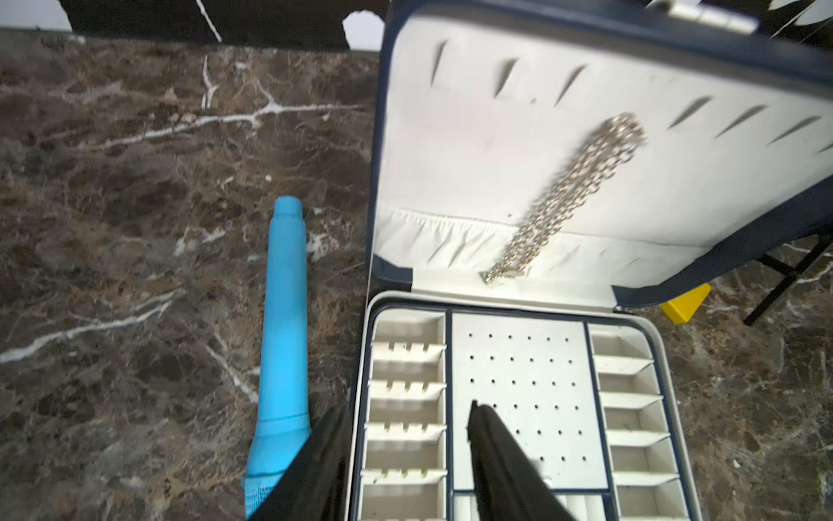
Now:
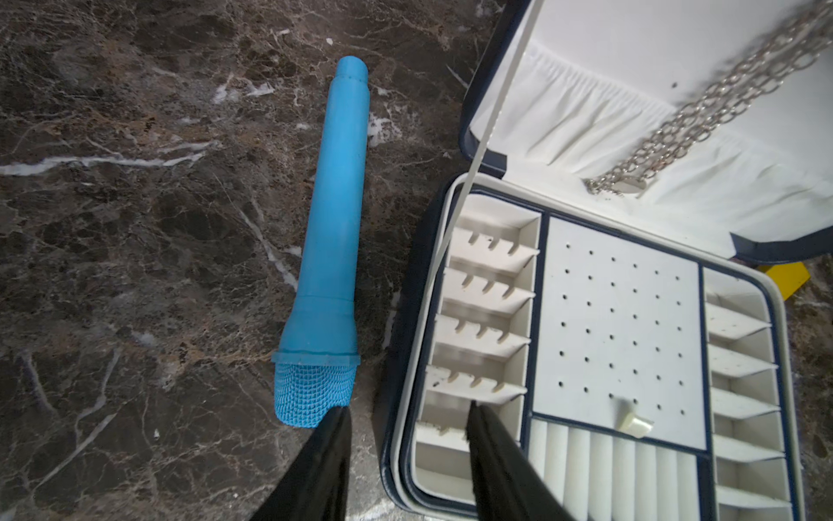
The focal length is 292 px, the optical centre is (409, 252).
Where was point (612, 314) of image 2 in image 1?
[514, 386]
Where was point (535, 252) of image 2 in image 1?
[443, 347]
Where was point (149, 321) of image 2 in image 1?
[135, 465]
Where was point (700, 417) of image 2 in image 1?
[599, 459]
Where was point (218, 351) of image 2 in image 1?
[198, 479]
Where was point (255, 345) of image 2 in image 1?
[230, 466]
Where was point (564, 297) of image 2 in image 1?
[471, 381]
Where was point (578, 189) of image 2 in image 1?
[475, 281]
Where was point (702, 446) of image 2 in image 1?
[604, 485]
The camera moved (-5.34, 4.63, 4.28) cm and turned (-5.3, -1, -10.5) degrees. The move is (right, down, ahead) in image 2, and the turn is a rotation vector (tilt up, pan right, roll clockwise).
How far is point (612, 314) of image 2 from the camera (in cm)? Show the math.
Same point in image 1: (514, 386)
Lens distortion: small, but non-square pixels can throw off triangulation
Estimated depth ≈ 16.2 cm
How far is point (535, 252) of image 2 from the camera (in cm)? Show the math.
Same point in image 1: (443, 347)
Lens distortion: small
With the camera's turn undone = (443, 347) rotated by (5.3, 1, 10.5) degrees = (432, 323)
Disparity in x = 432 - 535 = -103 px
Pixels from centre = 432 - 409 = 23 px
Depth = (focal length × move right - pixels from centre × move ahead) / disparity = (292 × (-5.34) - 23 × 4.28) / (-103) = (-1559.28 - 98.44) / (-103) = -1657.72 / (-103) = 16.1 cm
